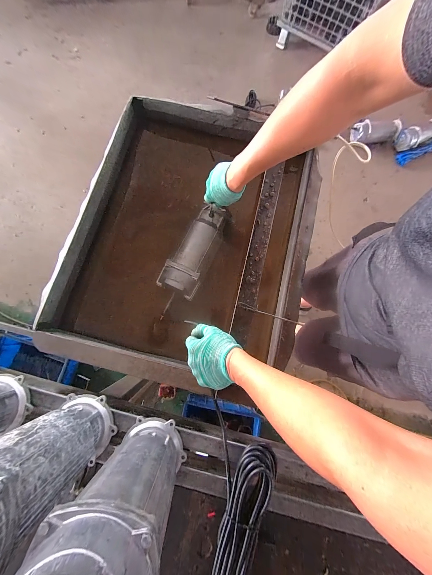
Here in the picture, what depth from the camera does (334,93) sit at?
0.872 ft

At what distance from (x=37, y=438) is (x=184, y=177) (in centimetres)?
75.9

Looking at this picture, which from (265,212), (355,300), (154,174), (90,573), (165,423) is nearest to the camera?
(90,573)

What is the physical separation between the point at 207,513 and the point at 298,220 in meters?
0.69

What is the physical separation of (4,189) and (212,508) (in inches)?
85.66

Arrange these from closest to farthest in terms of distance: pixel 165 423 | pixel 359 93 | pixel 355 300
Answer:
1. pixel 359 93
2. pixel 355 300
3. pixel 165 423

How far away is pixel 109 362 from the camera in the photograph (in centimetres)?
45.3

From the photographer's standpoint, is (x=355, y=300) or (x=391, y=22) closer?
(x=391, y=22)

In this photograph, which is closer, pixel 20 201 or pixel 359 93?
pixel 359 93

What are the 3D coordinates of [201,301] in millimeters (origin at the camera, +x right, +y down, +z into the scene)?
(-44, 44, 644)

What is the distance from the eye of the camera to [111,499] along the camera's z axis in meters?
0.22

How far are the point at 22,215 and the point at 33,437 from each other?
5.663 feet

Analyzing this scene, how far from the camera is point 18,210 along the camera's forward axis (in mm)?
1424

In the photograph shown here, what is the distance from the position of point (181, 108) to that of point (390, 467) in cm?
84.3

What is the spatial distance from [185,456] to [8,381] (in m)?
0.41

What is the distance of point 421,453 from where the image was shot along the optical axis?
0.16 meters

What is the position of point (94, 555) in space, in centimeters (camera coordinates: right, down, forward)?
(-10.4, 23.1, 17.5)

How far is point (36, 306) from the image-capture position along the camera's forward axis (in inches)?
50.43

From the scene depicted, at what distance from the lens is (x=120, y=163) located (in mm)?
606

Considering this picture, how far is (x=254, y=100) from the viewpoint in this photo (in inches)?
61.47

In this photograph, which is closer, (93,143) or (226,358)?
(226,358)

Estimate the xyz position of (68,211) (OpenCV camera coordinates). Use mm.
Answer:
(-1053, -545, 1454)

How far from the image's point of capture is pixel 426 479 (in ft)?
0.47
